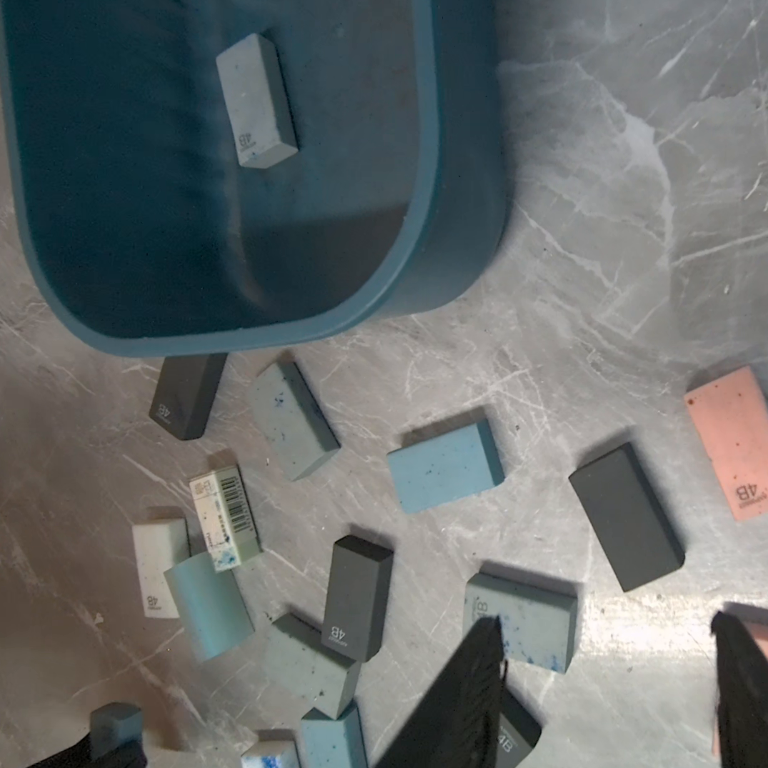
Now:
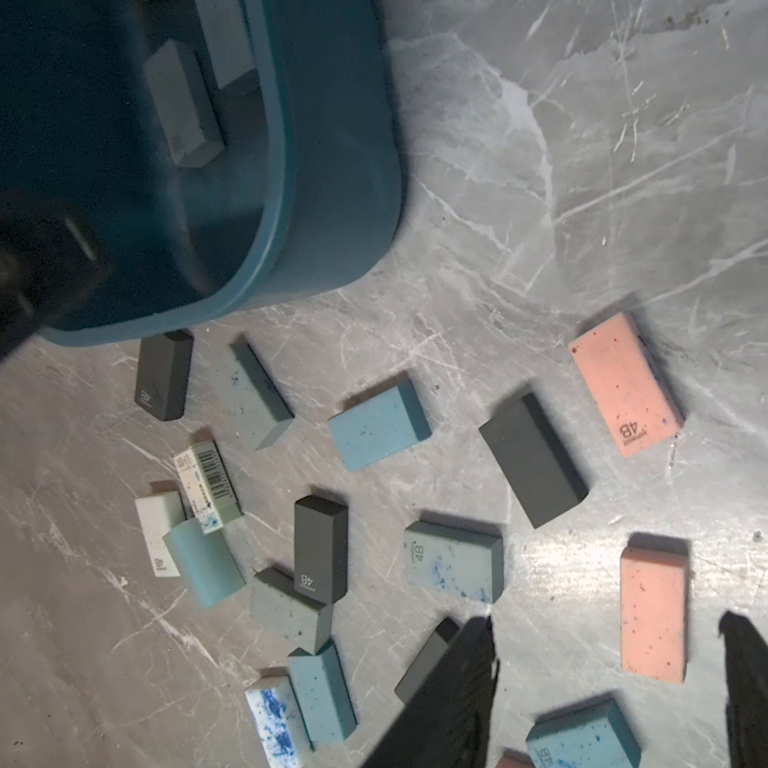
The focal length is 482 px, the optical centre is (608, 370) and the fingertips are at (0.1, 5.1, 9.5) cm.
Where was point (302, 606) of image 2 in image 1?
[328, 662]
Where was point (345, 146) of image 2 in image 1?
[472, 166]
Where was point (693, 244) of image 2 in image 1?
out of view
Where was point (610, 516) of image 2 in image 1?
[707, 582]
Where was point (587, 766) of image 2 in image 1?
out of view
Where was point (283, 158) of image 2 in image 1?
[432, 174]
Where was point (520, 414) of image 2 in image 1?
[620, 466]
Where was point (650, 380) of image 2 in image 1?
out of view
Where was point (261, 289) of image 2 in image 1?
[370, 315]
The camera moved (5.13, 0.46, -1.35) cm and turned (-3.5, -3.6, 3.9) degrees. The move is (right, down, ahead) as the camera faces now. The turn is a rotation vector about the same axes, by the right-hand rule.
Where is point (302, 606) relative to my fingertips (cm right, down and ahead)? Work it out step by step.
Same point in image 1: (328, 662)
Lens distortion: small
Without the rotation = (328, 662) rotated by (3.5, 3.6, -3.9) degrees = (394, 631)
Parallax in x = 394 − 302 = 92 px
Pixels from centre = 394 − 608 = -214 px
Depth = (focal length × move right − pixels from centre × move ahead) ÷ parallax = (482 × 5.13 − (-214) × (-1.35)) ÷ 92 = (2472.66 − 288.9) ÷ 92 = 2183.76 ÷ 92 = 23.7 cm
Right of the camera ≈ -15.1 cm
Down from the camera ≈ 10.9 cm
From the fingertips = (right, down, depth) − fingertips = (-15.1, 10.9, 23.7) − (0.1, 5.1, 9.5) = (-15.2, 5.8, 14.2) cm
If I closed now, would that point be between the fingertips? no
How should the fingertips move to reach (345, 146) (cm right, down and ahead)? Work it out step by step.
Same point in image 1: (472, 166)
Lens distortion: small
Without the rotation = (472, 166) rotated by (3.5, 3.6, -3.9) degrees = (486, 143)
Parallax in x = 486 − 345 = 141 px
Pixels from centre = 486 − 608 = -122 px
Depth = (focal length × move right − pixels from centre × move ahead) ÷ parallax = (482 × 5.13 − (-122) × (-1.35)) ÷ 141 = (2472.66 − 164.7) ÷ 141 = 2307.96 ÷ 141 = 16.4 cm
Right of the camera ≈ -9.0 cm
Down from the camera ≈ -7.1 cm
From the fingertips = (right, down, depth) − fingertips = (-9.0, -7.1, 16.4) − (0.1, 5.1, 9.5) = (-9.1, -12.2, 6.9) cm
If I closed now, would that point be between the fingertips? no
